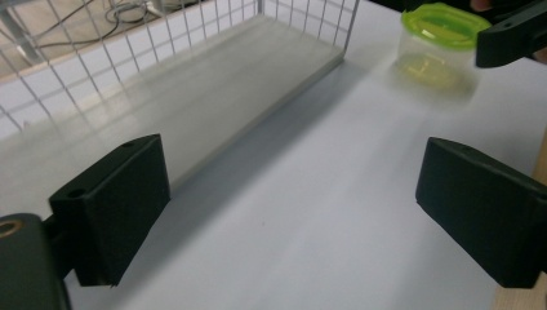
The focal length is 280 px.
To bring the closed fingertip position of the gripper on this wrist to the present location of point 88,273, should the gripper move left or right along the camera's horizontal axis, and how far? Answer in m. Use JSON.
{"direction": "left", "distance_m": 0.056}

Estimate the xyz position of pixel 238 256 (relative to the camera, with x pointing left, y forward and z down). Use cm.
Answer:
(2.7, 21.1, 7.6)

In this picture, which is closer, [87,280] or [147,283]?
[87,280]

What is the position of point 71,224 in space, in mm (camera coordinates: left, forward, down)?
(47, 64, 16)

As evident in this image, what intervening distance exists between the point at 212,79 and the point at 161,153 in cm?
24.8

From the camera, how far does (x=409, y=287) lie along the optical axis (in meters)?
0.20

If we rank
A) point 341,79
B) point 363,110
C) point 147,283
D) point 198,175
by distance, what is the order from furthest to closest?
1. point 341,79
2. point 363,110
3. point 198,175
4. point 147,283

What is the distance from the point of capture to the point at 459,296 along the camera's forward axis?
0.657 ft

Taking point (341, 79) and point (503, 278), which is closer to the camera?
point (503, 278)

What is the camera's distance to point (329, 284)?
0.20 meters

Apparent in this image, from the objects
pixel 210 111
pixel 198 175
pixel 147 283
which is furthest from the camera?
pixel 210 111

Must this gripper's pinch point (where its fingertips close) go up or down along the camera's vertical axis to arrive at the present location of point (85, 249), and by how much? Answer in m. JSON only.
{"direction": "down", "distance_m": 0.021}

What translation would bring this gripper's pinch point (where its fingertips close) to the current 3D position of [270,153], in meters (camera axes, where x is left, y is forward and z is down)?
(0.013, 0.166, -0.004)

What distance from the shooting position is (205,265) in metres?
0.20

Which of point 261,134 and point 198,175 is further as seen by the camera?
point 261,134

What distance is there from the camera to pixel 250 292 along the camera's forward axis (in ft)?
0.64

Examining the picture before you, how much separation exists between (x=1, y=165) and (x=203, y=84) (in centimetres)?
19.3

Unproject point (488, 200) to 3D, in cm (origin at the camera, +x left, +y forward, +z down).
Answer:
(-4.9, 6.3, 1.0)

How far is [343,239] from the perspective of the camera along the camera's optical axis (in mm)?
224

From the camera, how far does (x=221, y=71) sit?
33.6 cm

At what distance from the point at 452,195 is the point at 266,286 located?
15.9 cm

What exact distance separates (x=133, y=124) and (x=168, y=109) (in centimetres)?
3.7

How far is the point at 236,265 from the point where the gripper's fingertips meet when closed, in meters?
0.13

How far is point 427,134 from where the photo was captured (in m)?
0.30

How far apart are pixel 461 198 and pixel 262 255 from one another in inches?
6.54

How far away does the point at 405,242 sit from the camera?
22.5 cm

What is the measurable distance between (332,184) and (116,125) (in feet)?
0.70
